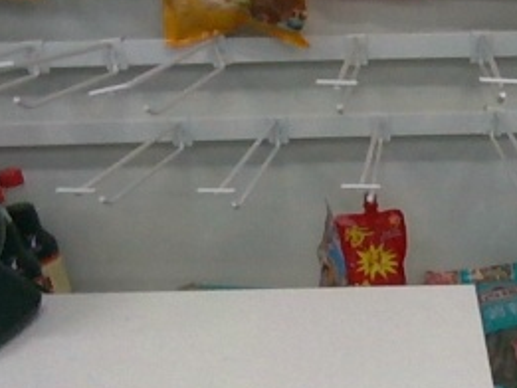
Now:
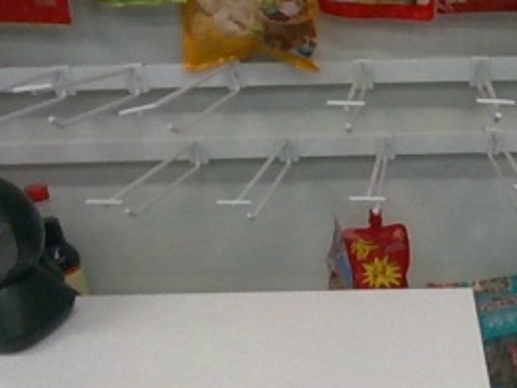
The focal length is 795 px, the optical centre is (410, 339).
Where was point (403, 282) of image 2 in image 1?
[399, 270]
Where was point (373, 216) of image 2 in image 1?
[368, 203]
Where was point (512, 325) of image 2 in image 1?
[514, 317]
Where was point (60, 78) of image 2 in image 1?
[32, 54]
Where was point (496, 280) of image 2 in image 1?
[497, 267]
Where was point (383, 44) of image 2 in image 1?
[377, 17]
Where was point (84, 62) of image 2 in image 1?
[58, 37]
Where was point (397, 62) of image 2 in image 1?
[392, 37]
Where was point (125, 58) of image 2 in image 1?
[102, 32]
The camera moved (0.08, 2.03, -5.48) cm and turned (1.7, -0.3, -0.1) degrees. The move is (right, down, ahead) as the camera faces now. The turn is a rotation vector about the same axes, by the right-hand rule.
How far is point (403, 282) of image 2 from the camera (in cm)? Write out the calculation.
Same point in image 1: (399, 270)
Lens distortion: small
Without the rotation = (399, 270) rotated by (-1.7, 0.3, 0.1) degrees = (403, 294)
Disparity in y = 294 - 282 = 12 px
Pixels from centre = 294 - 339 = -45 px
Depth = (focal length × move down - pixels from centre × move ahead) / disparity = (795 × 2.03 - (-45) × (-5.48)) / 12 = (1613.85 - 246.6) / 12 = 1367.25 / 12 = 113.9 cm
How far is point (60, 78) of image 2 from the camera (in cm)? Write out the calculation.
Same point in image 1: (32, 54)
Lens distortion: small
Without the rotation = (32, 54) rotated by (-1.7, 0.3, 0.1) degrees = (41, 80)
Disparity in x = 41 - 60 = -19 px
Pixels from centre = 41 - 410 = -369 px
Depth = (focal length × move right - pixels from centre × move ahead) / disparity = (795 × 0.08 - (-369) × (-5.48)) / (-19) = (63.6 - 2022.12) / (-19) = -1958.52 / (-19) = 103.1 cm
